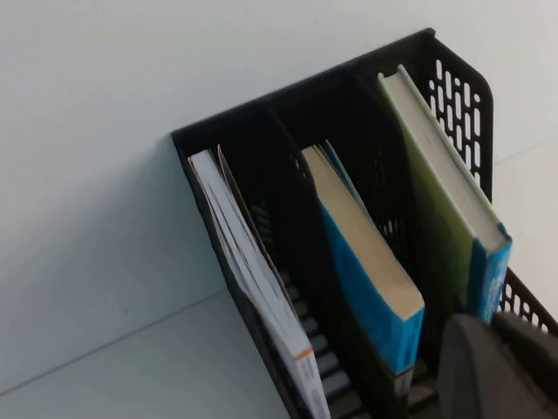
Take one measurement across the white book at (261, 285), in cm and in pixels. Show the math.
Real span ≈ 2.5 cm
Opposite edges: (246, 294), (278, 277)
Apparent span = √((278 − 246)² + (294 − 277)²) = 36 px
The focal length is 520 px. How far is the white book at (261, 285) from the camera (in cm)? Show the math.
Distance from the camera = focal length × real span ÷ apparent span = 520 × 2.5 ÷ 36 = 36.1 cm
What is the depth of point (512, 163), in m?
0.740
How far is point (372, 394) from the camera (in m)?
0.498
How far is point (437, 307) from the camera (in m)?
0.515
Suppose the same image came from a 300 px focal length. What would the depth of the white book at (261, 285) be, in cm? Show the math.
Distance from the camera = focal length × real span ÷ apparent span = 300 × 2.5 ÷ 36 = 20.8 cm
